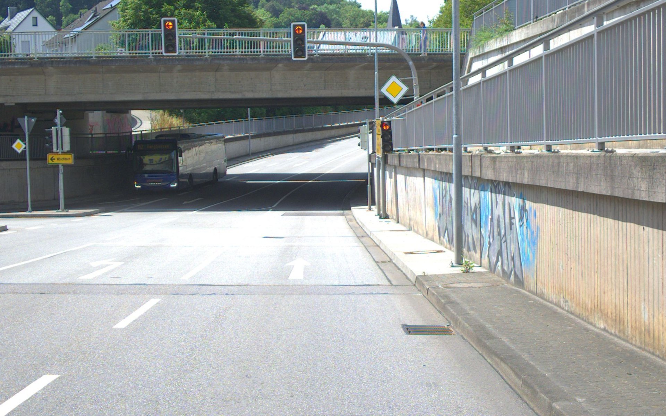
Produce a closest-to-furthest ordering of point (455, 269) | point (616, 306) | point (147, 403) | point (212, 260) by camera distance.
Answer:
point (147, 403), point (616, 306), point (455, 269), point (212, 260)

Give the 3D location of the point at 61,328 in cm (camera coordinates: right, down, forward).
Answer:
(-281, 129, 1237)

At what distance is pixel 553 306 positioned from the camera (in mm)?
13024

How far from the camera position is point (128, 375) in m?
9.32

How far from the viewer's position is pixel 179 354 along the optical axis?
10.6m

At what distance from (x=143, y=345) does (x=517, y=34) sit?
26806 mm

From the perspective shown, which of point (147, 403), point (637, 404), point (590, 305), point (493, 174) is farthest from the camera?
point (493, 174)

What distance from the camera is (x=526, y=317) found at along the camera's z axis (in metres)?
12.1

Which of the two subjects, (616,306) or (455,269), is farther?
(455,269)

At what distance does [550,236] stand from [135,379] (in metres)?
5.81

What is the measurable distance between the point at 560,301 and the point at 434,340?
1.94 meters

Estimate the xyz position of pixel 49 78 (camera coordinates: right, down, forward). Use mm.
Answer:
(-12413, -5508, 52481)

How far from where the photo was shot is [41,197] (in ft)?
184

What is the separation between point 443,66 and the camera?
2144 inches

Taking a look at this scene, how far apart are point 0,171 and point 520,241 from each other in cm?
4195

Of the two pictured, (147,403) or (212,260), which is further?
(212,260)

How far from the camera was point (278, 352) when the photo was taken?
10.7m

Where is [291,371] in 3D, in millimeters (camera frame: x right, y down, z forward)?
(-317, 1348, 9607)

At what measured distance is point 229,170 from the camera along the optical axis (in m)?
72.9

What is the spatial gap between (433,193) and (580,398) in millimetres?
19976

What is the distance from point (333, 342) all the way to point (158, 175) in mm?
53466

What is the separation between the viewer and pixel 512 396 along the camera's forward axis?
338 inches
